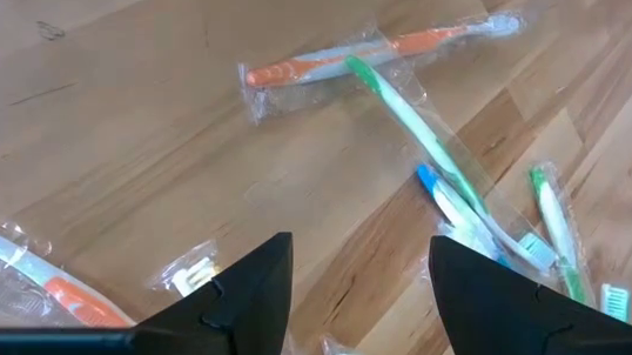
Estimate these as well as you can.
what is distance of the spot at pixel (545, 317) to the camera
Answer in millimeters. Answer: The camera is 59mm from the spot at pixel (545, 317).
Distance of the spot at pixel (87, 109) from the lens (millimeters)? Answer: Somewhere near 139mm.
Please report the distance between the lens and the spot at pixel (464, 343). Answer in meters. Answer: Roughly 0.081m from the viewpoint.
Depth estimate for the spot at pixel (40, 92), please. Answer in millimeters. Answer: Depth: 133mm.
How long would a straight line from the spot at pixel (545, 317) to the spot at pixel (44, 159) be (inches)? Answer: Approximately 6.0in.
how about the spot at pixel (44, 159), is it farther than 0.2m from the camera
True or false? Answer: false
